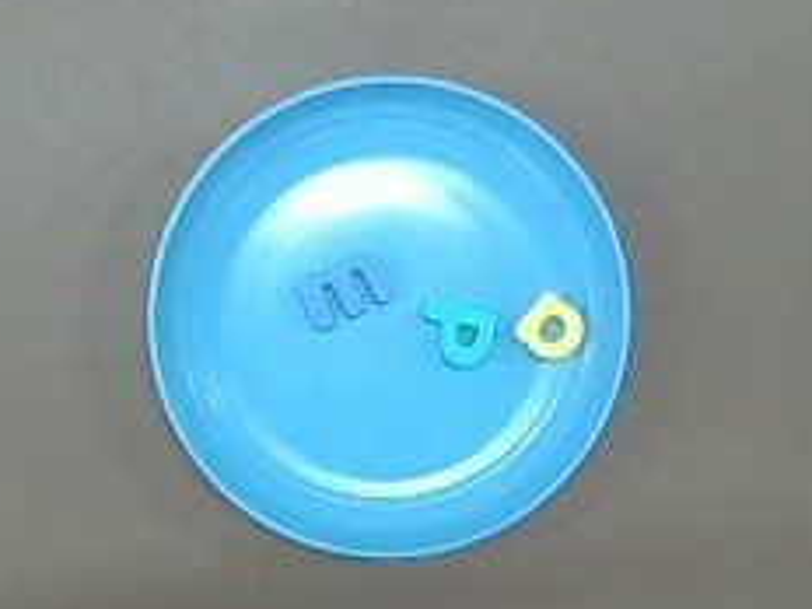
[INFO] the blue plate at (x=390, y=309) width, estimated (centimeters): 20
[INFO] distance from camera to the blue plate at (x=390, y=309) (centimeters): 57
